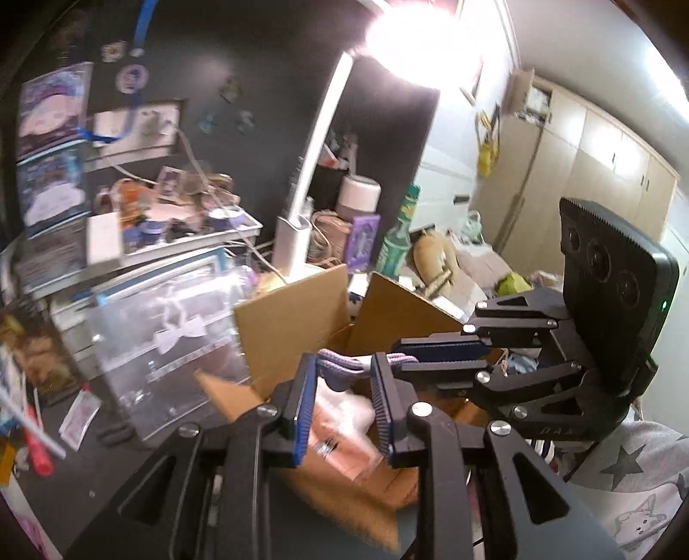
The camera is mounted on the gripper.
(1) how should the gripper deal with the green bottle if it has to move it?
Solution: Grip the body firmly, keep it upright
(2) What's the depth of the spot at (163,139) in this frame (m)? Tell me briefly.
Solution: Along the camera's viewing axis, the spot at (163,139) is 0.311 m out.
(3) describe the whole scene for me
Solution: A cluttered dark desk has an open cardboard box in the middle, with black gripper jaws holding a small striped, soft-looking item over it. A bright white lamp stands behind the box, next to a shelf of small items and a green bottle. Pale cabinets line the wall in the background on the right.
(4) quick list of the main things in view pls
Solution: Gripper jaws, cardboard box, desk lamp, green bottle, clear pouch, cabinets, desk clutter
